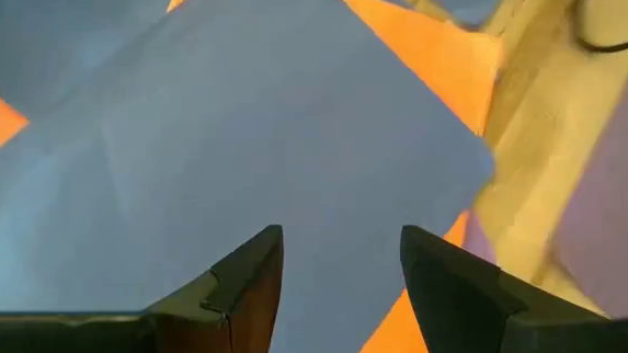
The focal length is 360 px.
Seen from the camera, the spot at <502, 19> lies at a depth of 0.286 m.
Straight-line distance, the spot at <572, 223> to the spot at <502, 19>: 0.169 m.
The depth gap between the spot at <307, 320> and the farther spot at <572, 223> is 0.057 m.
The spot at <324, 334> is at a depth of 0.217 m.
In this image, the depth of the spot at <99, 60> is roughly 0.211 m.
